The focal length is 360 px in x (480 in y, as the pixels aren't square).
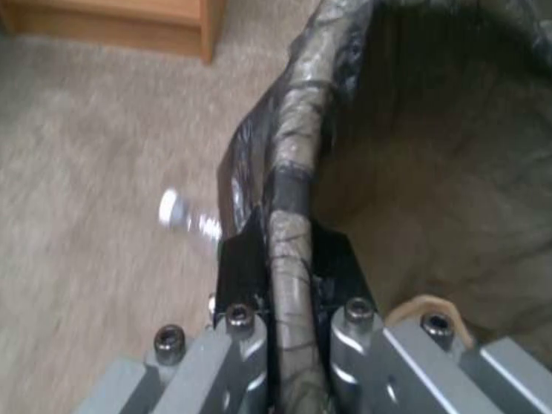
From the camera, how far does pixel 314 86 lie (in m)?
0.14

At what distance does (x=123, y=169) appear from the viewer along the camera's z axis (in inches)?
20.19

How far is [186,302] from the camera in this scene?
43.2 centimetres

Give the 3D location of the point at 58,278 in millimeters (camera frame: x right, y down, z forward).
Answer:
(-264, 66, 427)

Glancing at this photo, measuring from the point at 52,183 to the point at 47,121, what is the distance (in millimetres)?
99

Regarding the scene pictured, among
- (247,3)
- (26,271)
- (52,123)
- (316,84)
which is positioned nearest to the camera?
(316,84)

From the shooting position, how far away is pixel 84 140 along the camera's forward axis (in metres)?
0.53

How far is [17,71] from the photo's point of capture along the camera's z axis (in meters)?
0.58

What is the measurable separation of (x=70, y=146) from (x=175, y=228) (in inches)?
7.78

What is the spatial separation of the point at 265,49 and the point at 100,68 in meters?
0.29

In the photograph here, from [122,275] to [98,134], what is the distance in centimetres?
19.4

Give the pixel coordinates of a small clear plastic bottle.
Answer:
[188,217]

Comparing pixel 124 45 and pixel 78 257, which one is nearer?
pixel 78 257

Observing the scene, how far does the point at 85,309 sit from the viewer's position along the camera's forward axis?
0.41 metres

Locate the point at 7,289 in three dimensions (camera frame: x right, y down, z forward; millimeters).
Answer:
(-321, 74, 413)

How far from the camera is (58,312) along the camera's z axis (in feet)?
1.34

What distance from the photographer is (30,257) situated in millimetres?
435

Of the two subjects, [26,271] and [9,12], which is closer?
[26,271]
